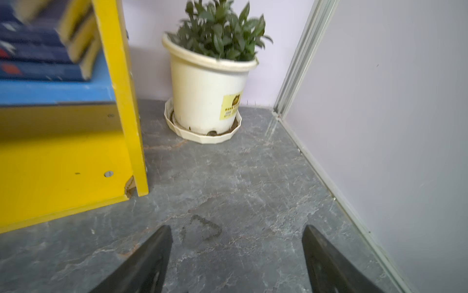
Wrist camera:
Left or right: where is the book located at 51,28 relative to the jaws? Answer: Left.
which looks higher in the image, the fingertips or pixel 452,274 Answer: The fingertips.
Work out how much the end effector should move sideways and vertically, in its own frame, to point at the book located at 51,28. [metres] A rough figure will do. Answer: Left: 0.11 metres and up: 0.10 metres.
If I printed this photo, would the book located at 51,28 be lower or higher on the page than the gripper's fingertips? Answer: Higher.
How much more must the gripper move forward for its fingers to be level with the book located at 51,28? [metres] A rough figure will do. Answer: Roughly 0.05 metres.
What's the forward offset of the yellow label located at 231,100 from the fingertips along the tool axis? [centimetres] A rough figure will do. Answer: Roughly 23 centimetres.
